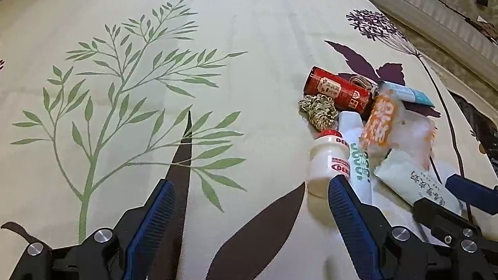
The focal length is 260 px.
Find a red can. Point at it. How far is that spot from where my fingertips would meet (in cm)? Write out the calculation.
Where the fingertips would meet: pixel (250, 184), depth: about 13.1 cm
Red can: pixel (347, 95), depth: about 18.8 cm
Forward = object depth - fingertip depth = 18.8 - 13.1 = 5.7 cm
Right of the fingertips: about 7.4 cm
Down from the fingertips: about -5.2 cm
Total distance = sqrt(forward^2 + right^2 + down^2) = sqrt(5.7^2 + 7.4^2 + (-5.2)^2) = 10.7 cm
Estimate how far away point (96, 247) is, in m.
0.065
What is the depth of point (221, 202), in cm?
13.9
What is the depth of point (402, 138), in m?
0.165
